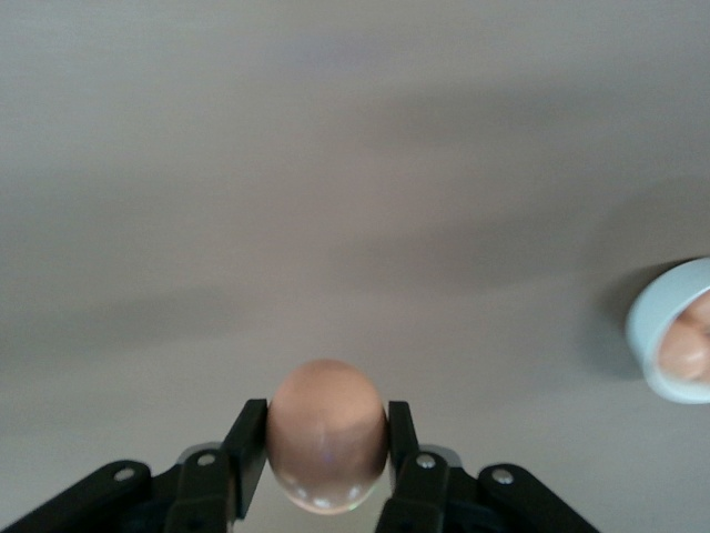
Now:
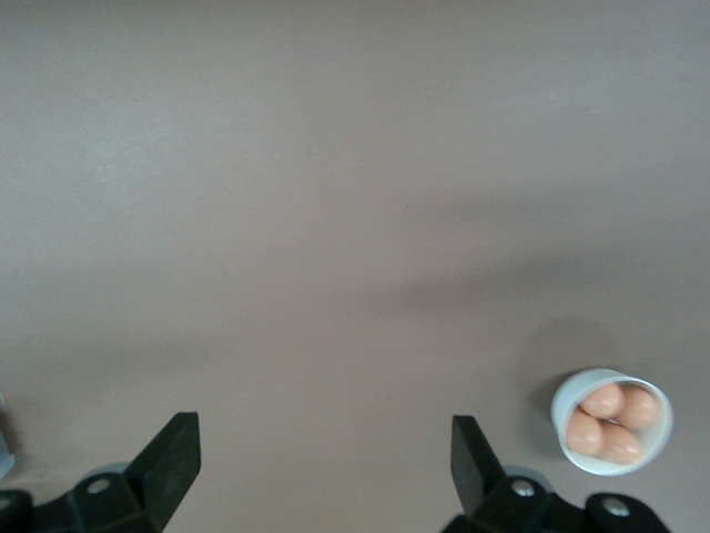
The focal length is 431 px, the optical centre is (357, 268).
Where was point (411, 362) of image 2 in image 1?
[437, 248]
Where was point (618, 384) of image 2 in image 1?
out of view
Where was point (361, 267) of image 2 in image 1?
[362, 87]
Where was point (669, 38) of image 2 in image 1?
out of view
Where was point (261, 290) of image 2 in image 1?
[196, 129]
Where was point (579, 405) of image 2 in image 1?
[683, 313]
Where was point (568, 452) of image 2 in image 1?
[658, 375]
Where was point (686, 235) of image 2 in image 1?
out of view
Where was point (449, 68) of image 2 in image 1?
out of view
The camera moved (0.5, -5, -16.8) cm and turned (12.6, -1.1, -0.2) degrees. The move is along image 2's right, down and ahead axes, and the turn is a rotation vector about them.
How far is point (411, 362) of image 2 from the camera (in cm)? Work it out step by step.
Match in image 1: (437, 248)
Lens distortion: small
Without the rotation = (437, 248) rotated by (-12.6, 1.1, 0.2) degrees = (447, 344)
Parallax in x = 447 - 411 = 36 px
Pixels from centre = 447 - 357 = 90 px
Depth = (focal length · move right - pixels from centre · move ahead) / parallax = (431 · 0.5 - 90 · (-16.8)) / 36 = (215.5 - (-1512)) / 36 = 1727.5 / 36 = 48.0 cm
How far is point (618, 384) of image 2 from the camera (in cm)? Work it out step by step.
Match in image 1: out of view, so can't triangulate
Depth by eye ≈ 47.5 cm
